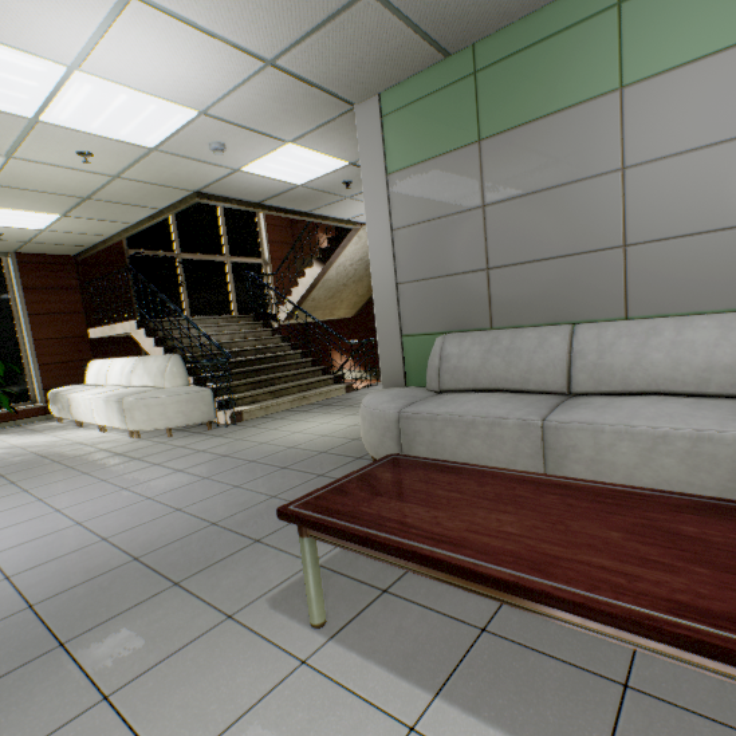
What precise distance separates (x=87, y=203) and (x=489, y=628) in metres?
7.11

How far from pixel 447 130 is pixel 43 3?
8.94ft

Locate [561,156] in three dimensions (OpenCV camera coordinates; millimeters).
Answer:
(1388, -1508, 3057)

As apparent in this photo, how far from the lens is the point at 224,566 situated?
2377mm

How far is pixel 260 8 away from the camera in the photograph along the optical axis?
9.33ft

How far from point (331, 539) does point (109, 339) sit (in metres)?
9.99

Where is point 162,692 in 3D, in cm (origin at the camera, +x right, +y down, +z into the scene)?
(-74, 117, 155)

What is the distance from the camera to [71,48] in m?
3.10

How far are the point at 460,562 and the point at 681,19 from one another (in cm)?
335

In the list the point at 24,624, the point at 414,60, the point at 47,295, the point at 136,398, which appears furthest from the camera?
the point at 47,295

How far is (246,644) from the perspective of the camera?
1.74 metres

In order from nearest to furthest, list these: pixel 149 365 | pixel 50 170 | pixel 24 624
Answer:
pixel 24 624 < pixel 50 170 < pixel 149 365

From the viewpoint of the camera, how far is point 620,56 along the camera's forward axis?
2758 mm

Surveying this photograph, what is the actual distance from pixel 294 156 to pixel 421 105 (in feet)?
6.49

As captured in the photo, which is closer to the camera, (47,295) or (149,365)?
(149,365)

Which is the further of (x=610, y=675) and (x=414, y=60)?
(x=414, y=60)

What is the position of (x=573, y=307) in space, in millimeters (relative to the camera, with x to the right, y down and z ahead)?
(1528, -442, 3129)

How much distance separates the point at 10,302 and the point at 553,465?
1034 centimetres

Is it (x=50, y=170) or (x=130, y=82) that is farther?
(x=50, y=170)

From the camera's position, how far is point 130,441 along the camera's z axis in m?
5.95

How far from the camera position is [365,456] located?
411cm

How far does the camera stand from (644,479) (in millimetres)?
2175

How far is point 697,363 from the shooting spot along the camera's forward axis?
2471mm
